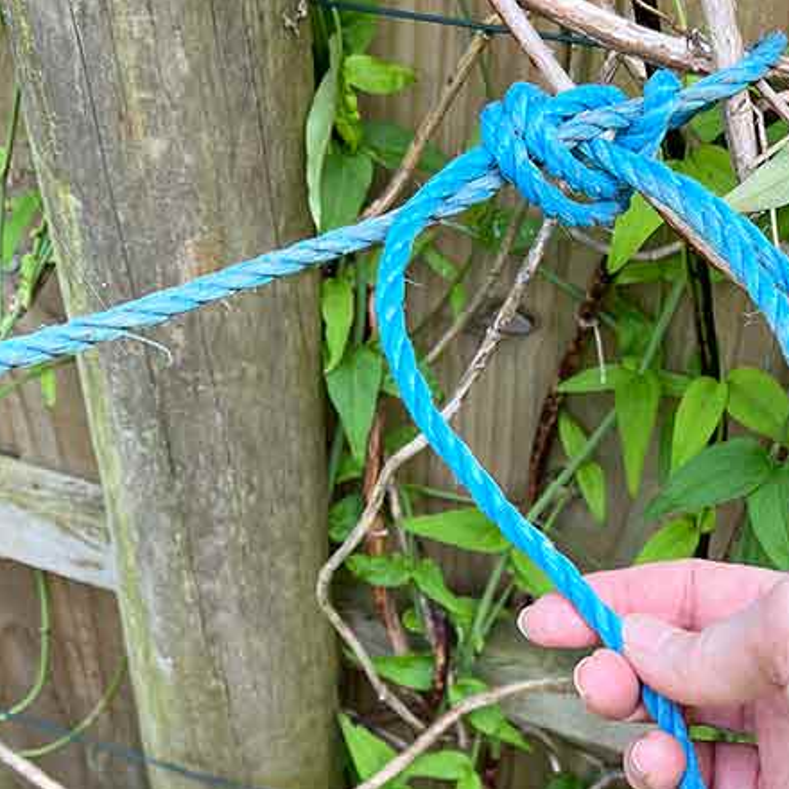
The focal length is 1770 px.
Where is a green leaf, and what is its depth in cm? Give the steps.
Position in the image: (321, 130)
Endpoints: (318, 230), (334, 36)
Size in pixels = √((334 − 318)² + (230 − 36)²) = 195 px
Physical size ≈ 6.8 cm
Depth = focal length × physical size ÷ size in pixels = 1770 × 6.8 ÷ 195 = 61.7 cm
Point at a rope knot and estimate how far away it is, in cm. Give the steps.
Position in the image: (569, 142)
Endpoints: (495, 164), (673, 119)
Size in pixels = √((673 − 495)² + (164 − 119)²) = 184 px
Physical size ≈ 5.2 cm
Depth = focal length × physical size ÷ size in pixels = 1770 × 5.2 ÷ 184 = 50.0 cm
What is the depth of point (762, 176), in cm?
56.2
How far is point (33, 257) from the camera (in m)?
0.70
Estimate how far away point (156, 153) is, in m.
0.59
